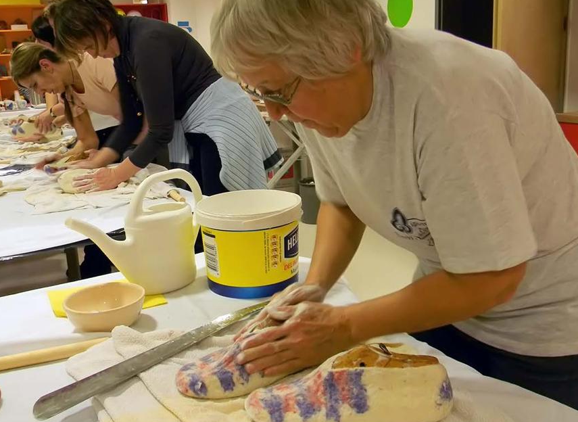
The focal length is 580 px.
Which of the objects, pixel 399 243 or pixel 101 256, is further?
pixel 101 256

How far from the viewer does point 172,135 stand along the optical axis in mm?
2071

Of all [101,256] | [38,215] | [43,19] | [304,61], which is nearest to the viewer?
[304,61]

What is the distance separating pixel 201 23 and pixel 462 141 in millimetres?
7686

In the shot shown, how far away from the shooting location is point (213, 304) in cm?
115

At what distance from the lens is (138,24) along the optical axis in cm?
200

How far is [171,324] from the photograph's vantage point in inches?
42.4

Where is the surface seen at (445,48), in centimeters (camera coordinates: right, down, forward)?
(20, -21, 76)

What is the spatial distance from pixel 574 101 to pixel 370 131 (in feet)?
9.34

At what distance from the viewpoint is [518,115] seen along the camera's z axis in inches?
30.3

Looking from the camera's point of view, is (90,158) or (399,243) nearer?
(399,243)

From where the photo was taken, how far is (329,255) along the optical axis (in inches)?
42.2

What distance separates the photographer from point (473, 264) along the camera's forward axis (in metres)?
0.74

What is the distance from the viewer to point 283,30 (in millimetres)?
718

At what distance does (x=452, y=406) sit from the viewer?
2.42ft

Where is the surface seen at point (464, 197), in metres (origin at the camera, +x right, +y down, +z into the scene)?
(0.22, -0.02, 0.71)

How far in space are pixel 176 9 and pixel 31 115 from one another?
4.74m

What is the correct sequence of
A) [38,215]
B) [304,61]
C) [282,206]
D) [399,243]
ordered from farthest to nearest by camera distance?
[38,215] > [282,206] > [399,243] > [304,61]

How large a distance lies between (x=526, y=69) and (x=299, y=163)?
238cm

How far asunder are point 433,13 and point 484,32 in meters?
0.49

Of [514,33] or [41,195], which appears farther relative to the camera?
[514,33]

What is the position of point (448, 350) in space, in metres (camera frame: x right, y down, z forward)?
(0.30, 0.26, 1.08)

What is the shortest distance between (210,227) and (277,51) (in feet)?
1.65
